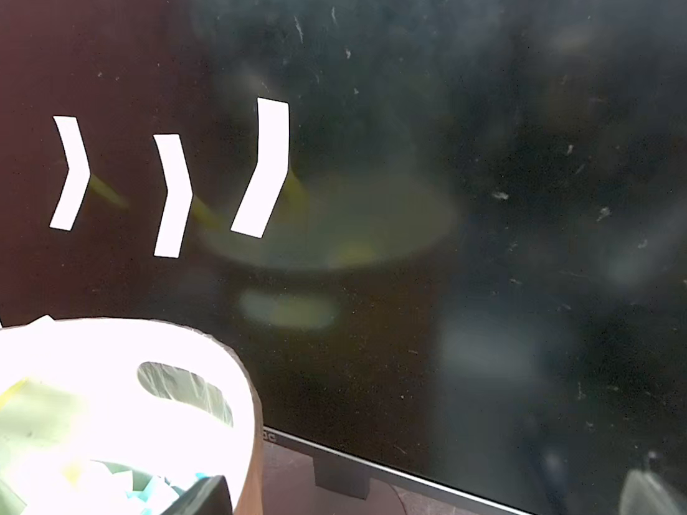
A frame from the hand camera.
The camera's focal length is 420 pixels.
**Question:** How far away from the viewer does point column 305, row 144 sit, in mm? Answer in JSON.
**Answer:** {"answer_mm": 251}

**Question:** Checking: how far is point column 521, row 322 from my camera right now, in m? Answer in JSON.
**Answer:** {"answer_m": 0.224}

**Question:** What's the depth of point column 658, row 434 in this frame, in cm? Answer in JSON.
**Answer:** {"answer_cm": 20.7}

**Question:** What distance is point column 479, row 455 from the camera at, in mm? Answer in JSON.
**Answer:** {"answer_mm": 271}

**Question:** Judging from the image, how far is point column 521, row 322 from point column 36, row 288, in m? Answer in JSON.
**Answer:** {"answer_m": 0.426}

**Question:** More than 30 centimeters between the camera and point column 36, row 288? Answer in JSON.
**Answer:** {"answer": true}

